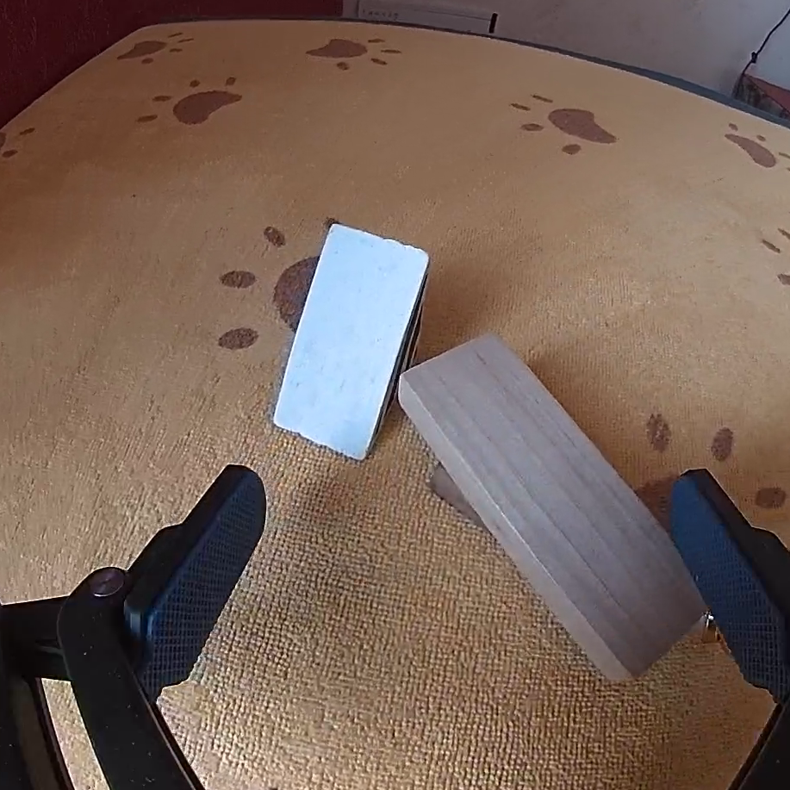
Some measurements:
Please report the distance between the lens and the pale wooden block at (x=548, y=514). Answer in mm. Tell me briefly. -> The depth is 109mm.
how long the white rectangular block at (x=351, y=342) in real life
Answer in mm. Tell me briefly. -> close to 58mm
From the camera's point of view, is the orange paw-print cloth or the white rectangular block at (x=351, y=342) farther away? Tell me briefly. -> The more distant is the orange paw-print cloth.
